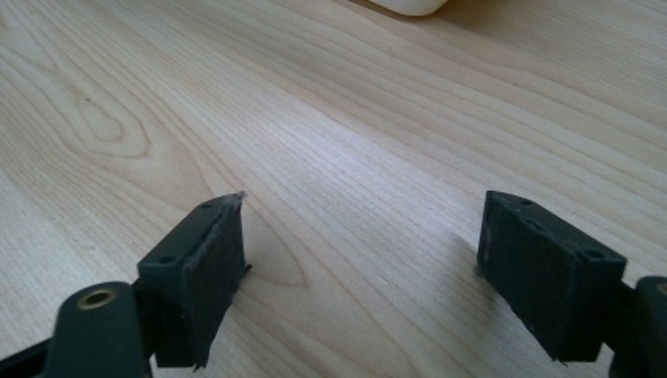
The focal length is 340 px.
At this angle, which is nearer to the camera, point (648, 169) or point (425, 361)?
point (425, 361)

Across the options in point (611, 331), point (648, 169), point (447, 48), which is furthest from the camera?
point (447, 48)

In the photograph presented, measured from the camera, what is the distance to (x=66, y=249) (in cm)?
10.9

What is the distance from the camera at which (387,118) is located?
0.135 metres

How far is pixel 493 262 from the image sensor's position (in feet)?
0.278

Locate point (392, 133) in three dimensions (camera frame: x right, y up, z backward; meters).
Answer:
(0.023, 0.021, -0.131)

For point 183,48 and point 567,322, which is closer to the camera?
point 567,322

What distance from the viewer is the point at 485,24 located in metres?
0.164

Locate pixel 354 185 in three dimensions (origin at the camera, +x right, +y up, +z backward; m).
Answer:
(0.008, 0.001, -0.120)

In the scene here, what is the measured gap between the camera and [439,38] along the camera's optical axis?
15.9cm

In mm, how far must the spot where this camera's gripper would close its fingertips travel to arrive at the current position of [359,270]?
20

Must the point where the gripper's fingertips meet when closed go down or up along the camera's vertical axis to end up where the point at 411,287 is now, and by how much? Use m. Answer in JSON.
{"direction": "down", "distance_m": 0.023}

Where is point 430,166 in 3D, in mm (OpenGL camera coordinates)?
(35, 8, -124)

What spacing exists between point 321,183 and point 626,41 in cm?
16.0

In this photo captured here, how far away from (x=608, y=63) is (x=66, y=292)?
0.739 feet

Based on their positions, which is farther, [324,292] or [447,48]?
[447,48]

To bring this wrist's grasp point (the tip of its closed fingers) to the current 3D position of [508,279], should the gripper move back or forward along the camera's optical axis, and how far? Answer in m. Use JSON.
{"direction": "back", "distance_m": 0.034}

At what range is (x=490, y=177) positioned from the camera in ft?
0.399

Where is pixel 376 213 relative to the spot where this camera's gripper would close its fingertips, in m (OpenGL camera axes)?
(0.006, -0.002, -0.002)

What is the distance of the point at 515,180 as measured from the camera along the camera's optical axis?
0.121 metres

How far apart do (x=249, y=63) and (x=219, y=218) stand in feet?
0.320

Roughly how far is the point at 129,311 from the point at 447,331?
0.081 metres

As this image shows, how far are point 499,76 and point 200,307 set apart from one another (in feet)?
0.476

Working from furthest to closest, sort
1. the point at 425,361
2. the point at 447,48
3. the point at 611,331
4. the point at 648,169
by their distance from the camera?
the point at 447,48 → the point at 648,169 → the point at 425,361 → the point at 611,331

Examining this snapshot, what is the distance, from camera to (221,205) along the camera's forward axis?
81mm

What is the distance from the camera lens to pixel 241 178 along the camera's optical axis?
0.399 feet

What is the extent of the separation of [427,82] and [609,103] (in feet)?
0.243
